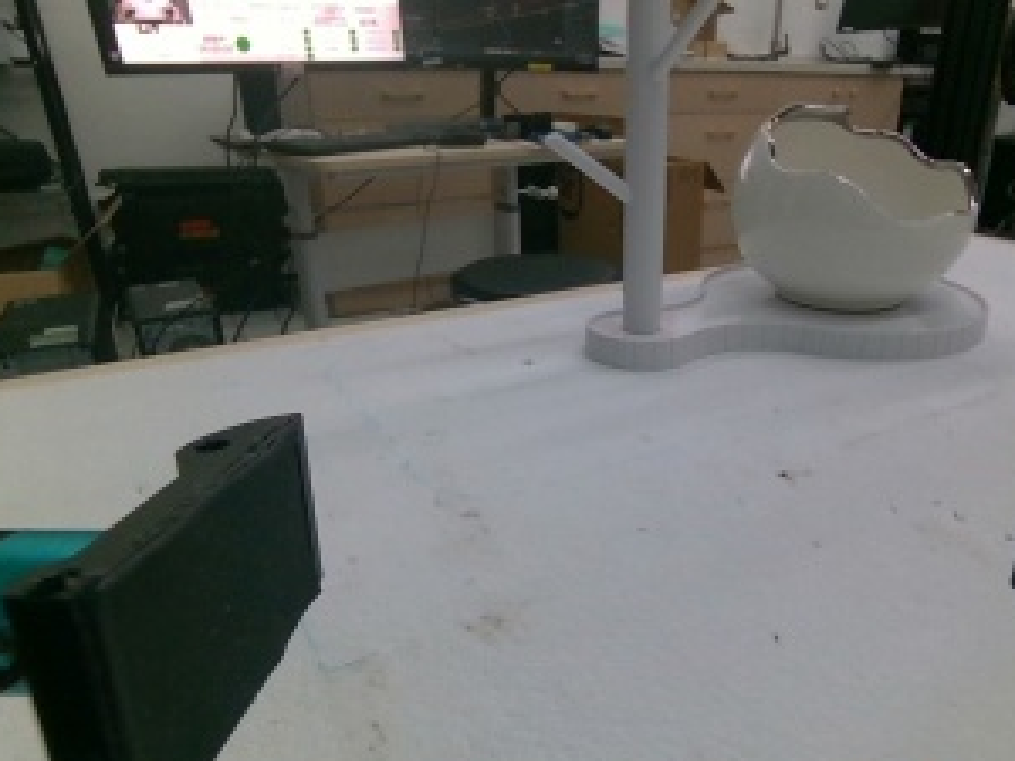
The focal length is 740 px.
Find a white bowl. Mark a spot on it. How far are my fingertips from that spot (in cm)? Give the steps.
Where the fingertips would meet: pixel (654, 454), depth ≈ 11.4 cm
White bowl: pixel (854, 211), depth ≈ 37.0 cm
Forward = object depth − fingertip depth = 37.0 − 11.4 = 25.6 cm
Right of the fingertips ≈ 12.2 cm
Down from the fingertips ≈ -10.6 cm
Straight-line distance = √(forward² + right² + down²) = √(25.6² + 12.2² + (-10.6)²) = 30.3 cm
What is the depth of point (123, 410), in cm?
32.1
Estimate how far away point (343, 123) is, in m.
2.230
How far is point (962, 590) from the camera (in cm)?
21.1
